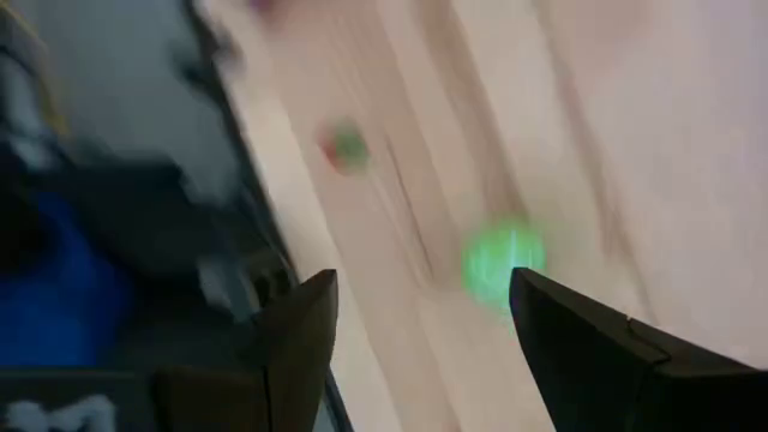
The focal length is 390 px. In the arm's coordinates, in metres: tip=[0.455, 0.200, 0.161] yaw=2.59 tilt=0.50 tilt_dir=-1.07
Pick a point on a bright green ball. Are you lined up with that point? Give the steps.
Bright green ball: pixel (508, 246)
Spot straight below the gripper: (498, 227)
Gap right in the picture ≈ 0.007 m
Gap up in the picture ≈ -0.009 m
Picture right, in the arm's axes = (cos(yaw), sin(yaw)) = (cos(2.59), sin(2.59)) = (-0.852, 0.524)
Picture up, in the arm's axes = (-sin(yaw), cos(yaw)) = (-0.524, -0.852)
Move = gap right × picture right + gap up × picture up = 0.007 × (-0.852, 0.524) + (-0.009) × (-0.524, -0.852) = (-0.001, 0.011) m
Goal = tip + move = (0.455, 0.200) + (-0.001, 0.011) = (0.454, 0.211) m
Distance to move = √((-0.001)² + 0.011²) = 0.011 m
Lined up (within 0.02 m)? 0.011 < 0.02, so yes
